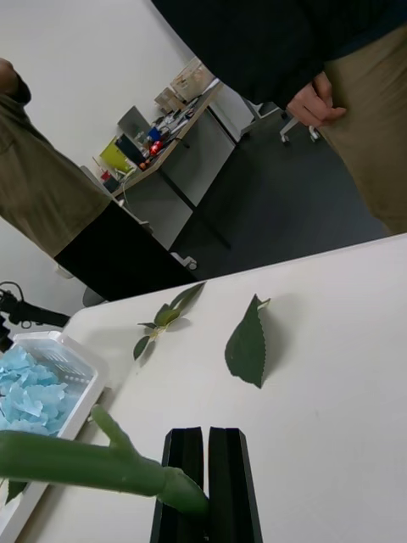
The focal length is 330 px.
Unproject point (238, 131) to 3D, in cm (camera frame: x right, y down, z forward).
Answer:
(40.2, -143.7, 339.2)

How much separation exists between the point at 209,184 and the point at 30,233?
202.6 cm

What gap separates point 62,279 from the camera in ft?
6.76

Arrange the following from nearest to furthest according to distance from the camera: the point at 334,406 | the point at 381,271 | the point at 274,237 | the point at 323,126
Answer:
the point at 334,406 < the point at 381,271 < the point at 323,126 < the point at 274,237

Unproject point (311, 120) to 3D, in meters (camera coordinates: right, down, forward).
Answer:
(0.185, -0.250, 0.545)

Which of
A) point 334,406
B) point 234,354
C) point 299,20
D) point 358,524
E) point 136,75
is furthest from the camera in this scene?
point 136,75

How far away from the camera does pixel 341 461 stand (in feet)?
0.77

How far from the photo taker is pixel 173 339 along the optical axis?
495mm

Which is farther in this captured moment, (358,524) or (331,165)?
(331,165)

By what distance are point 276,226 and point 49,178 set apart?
49.10 inches

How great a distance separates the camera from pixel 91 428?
48.2 centimetres

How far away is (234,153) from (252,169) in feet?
2.04

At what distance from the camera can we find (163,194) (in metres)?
2.75

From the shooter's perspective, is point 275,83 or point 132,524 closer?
point 132,524

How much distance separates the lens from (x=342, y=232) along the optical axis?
5.089 ft

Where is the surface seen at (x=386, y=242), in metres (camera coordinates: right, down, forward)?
(0.193, -0.031, 0.341)

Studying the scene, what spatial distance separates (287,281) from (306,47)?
338 millimetres

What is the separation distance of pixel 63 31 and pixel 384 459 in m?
2.91

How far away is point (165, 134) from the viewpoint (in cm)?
225.9

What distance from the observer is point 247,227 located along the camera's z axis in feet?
7.22

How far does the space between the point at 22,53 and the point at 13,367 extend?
91.96 inches

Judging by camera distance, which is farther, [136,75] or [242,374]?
[136,75]

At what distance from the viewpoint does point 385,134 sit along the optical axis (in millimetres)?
542
